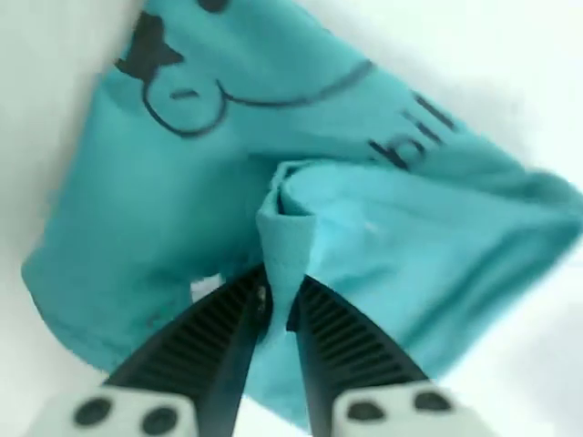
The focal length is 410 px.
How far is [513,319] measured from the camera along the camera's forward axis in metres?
0.188

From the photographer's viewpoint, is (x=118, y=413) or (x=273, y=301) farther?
(x=273, y=301)

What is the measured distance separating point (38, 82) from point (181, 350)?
0.124 metres

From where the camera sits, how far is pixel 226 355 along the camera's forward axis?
3.62 inches

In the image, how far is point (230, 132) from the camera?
145 mm

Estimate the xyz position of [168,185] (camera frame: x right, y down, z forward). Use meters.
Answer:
(-0.046, -0.012, 0.145)

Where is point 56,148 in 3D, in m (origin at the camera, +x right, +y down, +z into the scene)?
(-0.097, -0.028, 0.164)

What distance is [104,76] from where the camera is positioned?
0.145 metres

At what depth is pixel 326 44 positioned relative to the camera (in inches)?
5.26

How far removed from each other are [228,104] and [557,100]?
0.391ft

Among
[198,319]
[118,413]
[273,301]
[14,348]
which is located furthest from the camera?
[14,348]

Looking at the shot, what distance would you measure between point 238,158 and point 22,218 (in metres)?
0.103

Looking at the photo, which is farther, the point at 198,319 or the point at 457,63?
the point at 457,63

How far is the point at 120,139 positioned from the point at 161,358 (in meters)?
0.083

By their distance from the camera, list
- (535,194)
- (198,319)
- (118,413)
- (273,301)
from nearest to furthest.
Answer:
(118,413), (198,319), (273,301), (535,194)

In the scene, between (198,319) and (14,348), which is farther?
(14,348)

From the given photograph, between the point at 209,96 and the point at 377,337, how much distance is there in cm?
9.7

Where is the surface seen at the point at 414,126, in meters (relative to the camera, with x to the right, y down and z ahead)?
(0.040, -0.032, 0.144)

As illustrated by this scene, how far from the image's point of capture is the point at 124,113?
14.1 centimetres

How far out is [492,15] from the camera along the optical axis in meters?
0.140

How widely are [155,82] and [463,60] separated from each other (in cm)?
10.8

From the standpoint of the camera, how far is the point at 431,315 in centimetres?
16.4

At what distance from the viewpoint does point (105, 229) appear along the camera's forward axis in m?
0.144
